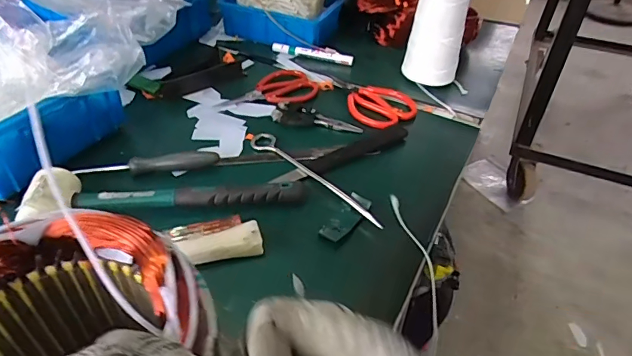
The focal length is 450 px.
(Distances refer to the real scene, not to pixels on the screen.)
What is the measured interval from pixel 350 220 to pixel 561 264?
1.102m

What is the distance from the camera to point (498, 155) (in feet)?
5.736

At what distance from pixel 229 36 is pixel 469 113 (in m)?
0.441

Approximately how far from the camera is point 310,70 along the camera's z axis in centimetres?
73.6

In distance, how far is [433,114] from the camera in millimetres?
650

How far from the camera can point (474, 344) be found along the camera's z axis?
1171 mm

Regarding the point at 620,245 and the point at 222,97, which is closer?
the point at 222,97

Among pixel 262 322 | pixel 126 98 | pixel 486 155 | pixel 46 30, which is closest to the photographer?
pixel 262 322

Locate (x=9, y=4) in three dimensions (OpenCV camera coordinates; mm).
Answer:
(-358, -203, 521)

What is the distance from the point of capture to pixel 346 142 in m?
0.597

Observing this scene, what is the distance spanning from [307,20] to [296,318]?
63.4 cm

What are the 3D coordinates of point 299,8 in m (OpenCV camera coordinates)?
(-0.027, -0.283, 0.746)

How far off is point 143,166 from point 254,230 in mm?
172

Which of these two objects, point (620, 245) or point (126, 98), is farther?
point (620, 245)

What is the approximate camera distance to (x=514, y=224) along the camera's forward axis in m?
1.470

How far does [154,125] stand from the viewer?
0.693 meters

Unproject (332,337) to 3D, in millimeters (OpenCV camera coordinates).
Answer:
(8, 73, 205)

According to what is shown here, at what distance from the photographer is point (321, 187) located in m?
0.515

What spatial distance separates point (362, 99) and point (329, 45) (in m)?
0.161

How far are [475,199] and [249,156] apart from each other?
115.0 centimetres

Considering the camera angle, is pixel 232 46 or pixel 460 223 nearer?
pixel 232 46

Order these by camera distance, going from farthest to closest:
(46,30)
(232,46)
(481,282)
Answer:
(481,282), (232,46), (46,30)

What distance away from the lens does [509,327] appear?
1205 mm
